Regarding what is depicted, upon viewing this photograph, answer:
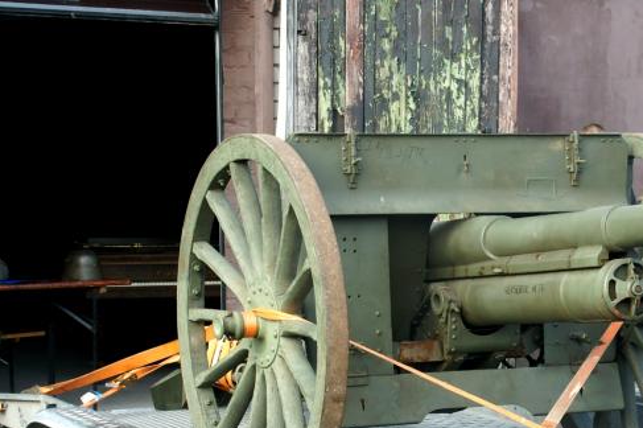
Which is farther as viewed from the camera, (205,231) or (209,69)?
(209,69)

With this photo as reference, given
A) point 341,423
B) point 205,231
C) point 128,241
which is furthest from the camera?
point 128,241

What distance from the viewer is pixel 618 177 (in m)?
6.28

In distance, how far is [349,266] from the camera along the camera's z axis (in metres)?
5.87

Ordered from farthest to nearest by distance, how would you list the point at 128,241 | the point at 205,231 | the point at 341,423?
1. the point at 128,241
2. the point at 205,231
3. the point at 341,423

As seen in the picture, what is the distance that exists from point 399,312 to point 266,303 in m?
0.67

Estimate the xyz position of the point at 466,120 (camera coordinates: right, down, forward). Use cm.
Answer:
(87, -56, 989)

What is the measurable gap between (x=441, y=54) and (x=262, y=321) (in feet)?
14.4

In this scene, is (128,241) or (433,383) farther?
(128,241)

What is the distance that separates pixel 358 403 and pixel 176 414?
5.69 ft

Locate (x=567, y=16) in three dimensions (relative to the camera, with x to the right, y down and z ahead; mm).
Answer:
(1609, -1296, 10743)

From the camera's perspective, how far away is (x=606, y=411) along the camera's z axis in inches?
246

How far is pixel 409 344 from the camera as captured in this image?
609 centimetres

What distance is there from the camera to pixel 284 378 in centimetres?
556

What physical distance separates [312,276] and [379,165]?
27.5 inches

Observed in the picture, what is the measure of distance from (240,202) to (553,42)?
5127mm

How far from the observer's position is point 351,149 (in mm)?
5791

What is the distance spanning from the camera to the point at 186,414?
7.30 m

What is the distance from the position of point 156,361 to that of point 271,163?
209cm

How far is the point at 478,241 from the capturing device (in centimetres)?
596

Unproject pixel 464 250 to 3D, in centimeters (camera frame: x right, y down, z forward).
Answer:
(52, 13, 604)

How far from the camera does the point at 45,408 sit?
22.2ft
